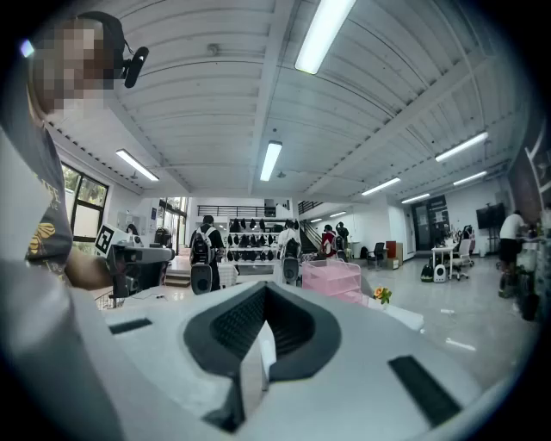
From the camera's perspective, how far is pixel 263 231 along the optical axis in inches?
139.67

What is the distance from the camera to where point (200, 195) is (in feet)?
12.421

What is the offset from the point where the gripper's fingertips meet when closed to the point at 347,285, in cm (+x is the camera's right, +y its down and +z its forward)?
(42.7, 29.2, 48.1)

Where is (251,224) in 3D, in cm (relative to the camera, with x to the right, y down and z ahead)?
(-44.8, 10.1, 347.8)

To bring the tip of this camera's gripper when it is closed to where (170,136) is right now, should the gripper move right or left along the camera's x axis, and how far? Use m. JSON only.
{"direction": "left", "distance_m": 1.646}

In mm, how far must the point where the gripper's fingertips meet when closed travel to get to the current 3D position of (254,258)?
3446

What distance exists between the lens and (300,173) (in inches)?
124.03

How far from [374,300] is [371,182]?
157.78 inches

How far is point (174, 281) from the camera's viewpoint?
9.615 ft

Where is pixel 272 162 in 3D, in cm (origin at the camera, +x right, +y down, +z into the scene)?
(6.8, -97.3, 206.0)

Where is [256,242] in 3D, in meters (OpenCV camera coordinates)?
(-0.307, 0.588, 3.452)

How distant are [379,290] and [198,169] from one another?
11.748 feet

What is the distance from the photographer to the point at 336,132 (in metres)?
1.741

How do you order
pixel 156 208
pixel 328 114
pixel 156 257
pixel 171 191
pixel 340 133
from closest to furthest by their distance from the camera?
pixel 156 257
pixel 328 114
pixel 340 133
pixel 171 191
pixel 156 208

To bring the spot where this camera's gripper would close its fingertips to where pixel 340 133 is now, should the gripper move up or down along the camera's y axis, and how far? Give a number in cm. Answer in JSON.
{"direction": "up", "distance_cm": 149.0}

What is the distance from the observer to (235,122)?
1.614 meters

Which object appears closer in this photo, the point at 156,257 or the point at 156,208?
the point at 156,257

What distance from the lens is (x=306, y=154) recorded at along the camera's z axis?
7.847 feet

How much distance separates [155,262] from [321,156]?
2932 millimetres

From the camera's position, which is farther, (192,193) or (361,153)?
(192,193)

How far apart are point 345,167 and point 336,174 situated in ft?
1.068

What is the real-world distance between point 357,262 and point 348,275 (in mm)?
5467

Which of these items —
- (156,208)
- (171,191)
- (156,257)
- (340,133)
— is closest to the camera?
(156,257)

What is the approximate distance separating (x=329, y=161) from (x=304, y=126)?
1188 mm

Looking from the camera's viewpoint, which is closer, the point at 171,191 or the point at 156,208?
the point at 171,191

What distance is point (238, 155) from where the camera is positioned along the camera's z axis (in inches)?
94.44

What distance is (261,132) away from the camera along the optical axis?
1.588 metres
